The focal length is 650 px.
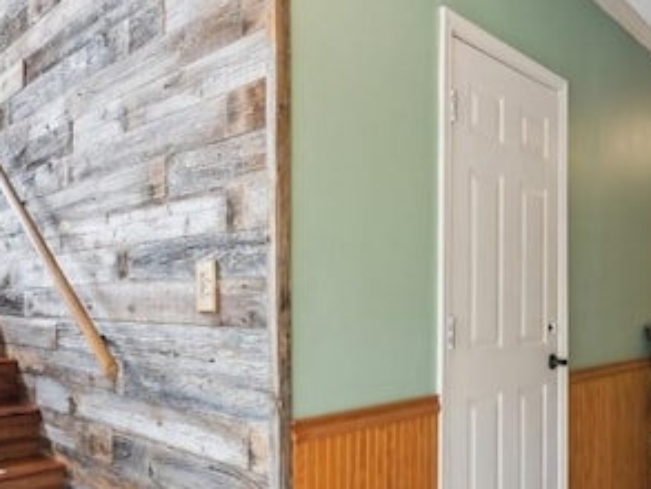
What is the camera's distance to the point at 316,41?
1731 millimetres

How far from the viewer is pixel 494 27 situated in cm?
241

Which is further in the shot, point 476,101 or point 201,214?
point 476,101

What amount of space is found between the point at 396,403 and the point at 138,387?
0.81 metres

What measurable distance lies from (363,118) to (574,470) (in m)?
1.90

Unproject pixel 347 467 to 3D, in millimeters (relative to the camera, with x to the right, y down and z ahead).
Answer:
(61, 610, 1724)

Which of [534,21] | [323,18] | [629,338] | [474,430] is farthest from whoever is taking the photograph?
[629,338]

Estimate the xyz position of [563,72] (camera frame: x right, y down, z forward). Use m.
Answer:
(1.01, -0.72, 2.82)

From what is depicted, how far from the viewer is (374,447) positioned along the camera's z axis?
1.81 meters

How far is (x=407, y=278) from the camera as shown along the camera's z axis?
196cm

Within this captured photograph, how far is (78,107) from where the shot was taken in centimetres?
238

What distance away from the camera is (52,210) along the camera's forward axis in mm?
2559

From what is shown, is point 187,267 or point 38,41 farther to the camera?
point 38,41

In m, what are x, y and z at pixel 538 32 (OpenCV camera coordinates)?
(0.85, -0.84, 2.67)

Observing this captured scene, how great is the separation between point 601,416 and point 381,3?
2.16 metres

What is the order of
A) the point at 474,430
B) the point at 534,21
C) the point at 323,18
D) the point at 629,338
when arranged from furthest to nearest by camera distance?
the point at 629,338
the point at 534,21
the point at 474,430
the point at 323,18

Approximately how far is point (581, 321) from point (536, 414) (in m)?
0.55

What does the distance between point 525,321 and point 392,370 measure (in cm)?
84

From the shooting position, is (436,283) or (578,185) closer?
(436,283)

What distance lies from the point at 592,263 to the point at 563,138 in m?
0.61

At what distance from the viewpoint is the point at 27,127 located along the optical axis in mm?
2740

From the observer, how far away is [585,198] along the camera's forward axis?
2.96 meters

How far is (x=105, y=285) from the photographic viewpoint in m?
2.21
